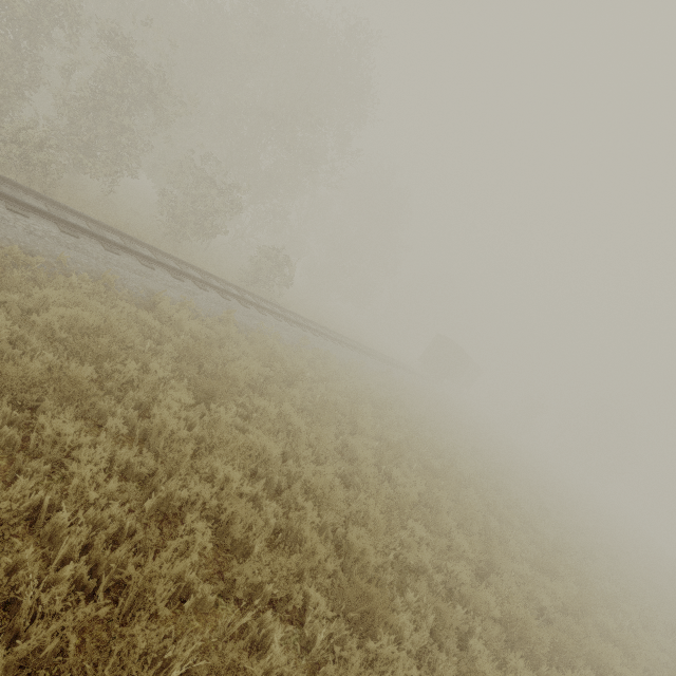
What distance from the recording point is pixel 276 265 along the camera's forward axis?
18922 millimetres

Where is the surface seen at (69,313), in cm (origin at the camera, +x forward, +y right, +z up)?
(560, -445, 41)

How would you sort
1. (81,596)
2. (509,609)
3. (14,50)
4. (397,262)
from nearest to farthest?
(81,596), (509,609), (14,50), (397,262)

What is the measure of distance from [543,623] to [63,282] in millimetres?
12428

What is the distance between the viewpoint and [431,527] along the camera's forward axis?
7.30 metres

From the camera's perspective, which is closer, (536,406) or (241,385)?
(241,385)

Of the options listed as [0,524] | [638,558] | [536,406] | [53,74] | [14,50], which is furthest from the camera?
[536,406]

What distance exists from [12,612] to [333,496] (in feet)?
13.4

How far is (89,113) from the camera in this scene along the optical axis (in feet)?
42.9

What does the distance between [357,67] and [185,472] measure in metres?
28.3

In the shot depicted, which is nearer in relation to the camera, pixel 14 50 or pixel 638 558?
pixel 14 50

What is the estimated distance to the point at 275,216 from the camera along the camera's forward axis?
89.1ft

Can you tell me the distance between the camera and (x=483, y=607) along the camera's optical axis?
19.1ft

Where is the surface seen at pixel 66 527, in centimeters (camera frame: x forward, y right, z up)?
(311, -250, -174)

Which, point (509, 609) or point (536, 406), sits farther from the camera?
point (536, 406)

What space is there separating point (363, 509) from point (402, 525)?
112 centimetres

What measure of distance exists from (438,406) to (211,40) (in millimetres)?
27116

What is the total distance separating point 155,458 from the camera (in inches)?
188

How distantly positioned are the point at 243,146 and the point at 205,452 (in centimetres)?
2148

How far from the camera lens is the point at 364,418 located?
35.8ft

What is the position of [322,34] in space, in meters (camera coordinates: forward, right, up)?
(20.91, -0.95, 18.78)

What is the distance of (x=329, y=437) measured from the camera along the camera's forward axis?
27.2ft
